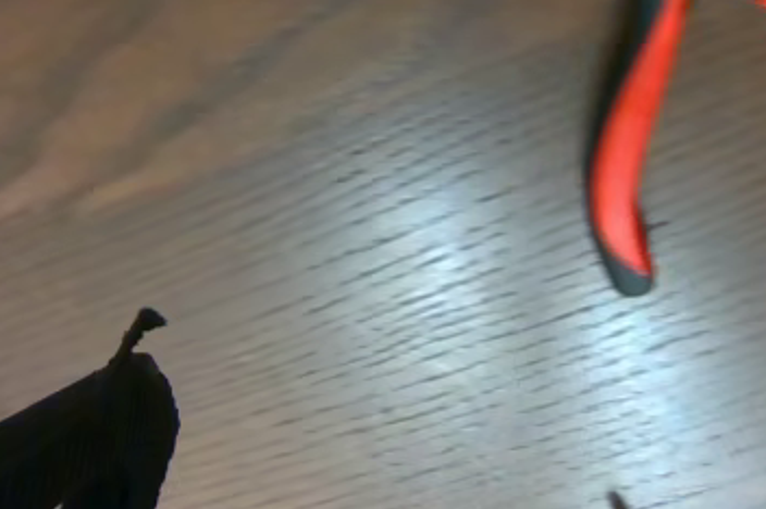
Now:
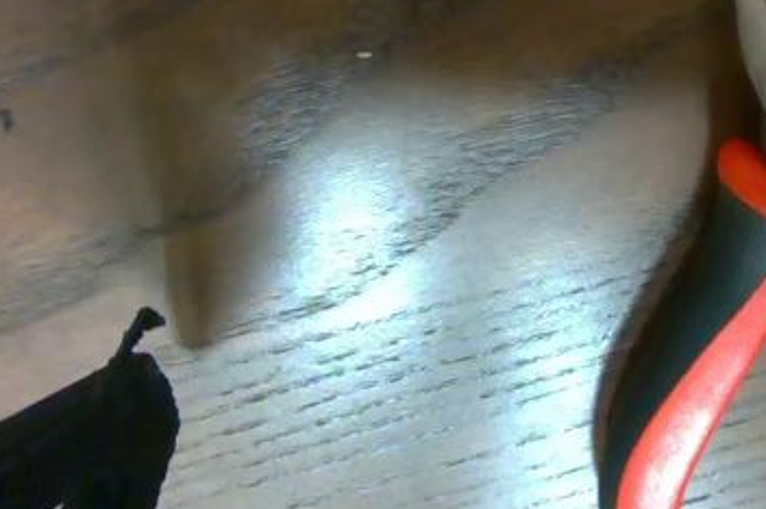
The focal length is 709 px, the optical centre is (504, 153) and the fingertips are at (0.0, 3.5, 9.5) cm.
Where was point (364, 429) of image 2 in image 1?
[426, 173]
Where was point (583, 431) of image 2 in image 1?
[573, 171]
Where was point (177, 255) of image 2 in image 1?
[304, 48]
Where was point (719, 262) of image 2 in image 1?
[637, 14]
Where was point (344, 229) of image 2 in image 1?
[403, 24]
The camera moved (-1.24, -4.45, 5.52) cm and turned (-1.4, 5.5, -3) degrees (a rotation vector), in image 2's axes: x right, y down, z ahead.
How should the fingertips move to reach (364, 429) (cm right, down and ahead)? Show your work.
In image 1: (426, 173)
Lens distortion: small
With the camera's turn undone = (426, 173) rotated by (1.4, -5.5, 3) degrees = (356, 150)
Shift in y = 150 - 429 = -279 px
Pixels from centre = 150 - 153 = -3 px
Depth = (focal length * move down - pixels from centre * move ahead) / shift = (709 * (-4.45) - (-3) * 5.52) / (-279) = (-3155.05 - (-16.56)) / (-279) = -3138.49 / (-279) = 11.2 cm
Right of the camera = (x - centre x) * depth / focal length = (364 - 504) * 11.2 / 709 = -2.2 cm
Down from the camera = (y - centre y) * depth / focal length = (429 - 153) * 11.2 / 709 = 4.4 cm
From the fingertips = (right, down, depth) - fingertips = (-2.2, 4.4, 11.2) - (0.0, 3.5, 9.5) = (-2.2, 0.9, 1.7) cm
Would closing now pinch that exact spot? maybe
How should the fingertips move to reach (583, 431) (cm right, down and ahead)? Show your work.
In image 1: (573, 171)
Lens distortion: small
With the camera's turn undone = (573, 171) rotated by (1.4, -5.5, 3) degrees = (504, 155)
Shift in y = 155 - 431 = -276 px
Pixels from centre = 155 - 153 = 2 px
Depth = (focal length * move down - pixels from centre * move ahead) / shift = (709 * (-4.45) - 2 * 5.52) / (-276) = (-3155.05 - 11.04) / (-276) = -3166.09 / (-276) = 11.5 cm
Right of the camera = (x - centre x) * depth / focal length = (583 - 504) * 11.5 / 709 = 1.3 cm
Down from the camera = (y - centre y) * depth / focal length = (431 - 153) * 11.5 / 709 = 4.5 cm
From the fingertips = (right, down, depth) - fingertips = (1.3, 4.5, 11.5) - (0.0, 3.5, 9.5) = (1.3, 1.0, 2.0) cm
Would closing now pinch that exact spot? maybe
